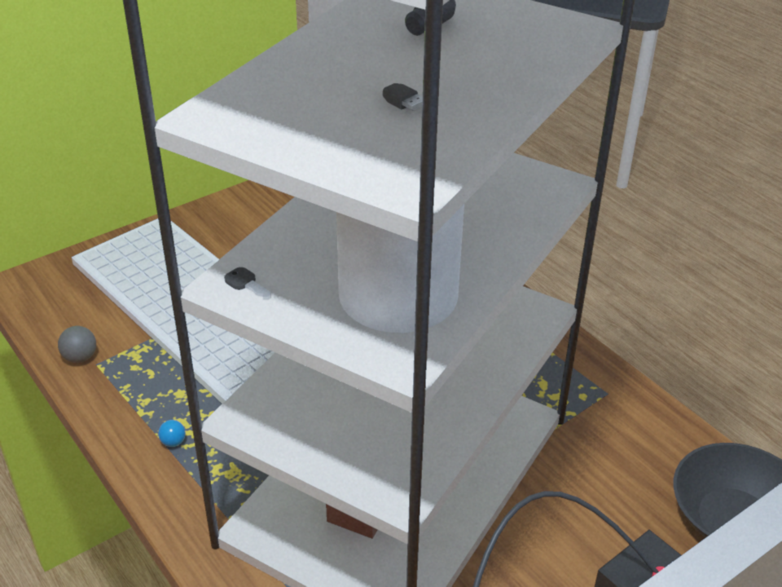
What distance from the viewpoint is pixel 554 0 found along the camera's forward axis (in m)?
2.44

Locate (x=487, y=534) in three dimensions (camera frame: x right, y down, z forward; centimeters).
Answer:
(8.8, 22.0, 94.9)

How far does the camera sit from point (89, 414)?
3.475ft

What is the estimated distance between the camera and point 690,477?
97.8 centimetres

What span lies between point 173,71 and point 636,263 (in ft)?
4.47

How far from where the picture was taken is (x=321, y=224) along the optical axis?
81.7 centimetres

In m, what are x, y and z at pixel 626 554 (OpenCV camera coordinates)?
(0.183, 0.202, 0.804)

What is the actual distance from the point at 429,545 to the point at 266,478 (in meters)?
0.17

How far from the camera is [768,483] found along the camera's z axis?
979mm

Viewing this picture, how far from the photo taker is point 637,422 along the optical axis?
1058 mm

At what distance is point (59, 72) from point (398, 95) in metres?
0.76

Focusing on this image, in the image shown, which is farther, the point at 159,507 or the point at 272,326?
the point at 159,507

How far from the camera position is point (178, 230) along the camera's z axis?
50.41 inches

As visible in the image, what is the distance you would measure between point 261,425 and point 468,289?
21.3 cm

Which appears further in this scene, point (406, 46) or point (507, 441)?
point (507, 441)

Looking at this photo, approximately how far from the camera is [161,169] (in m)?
0.68

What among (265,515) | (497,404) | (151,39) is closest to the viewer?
(497,404)
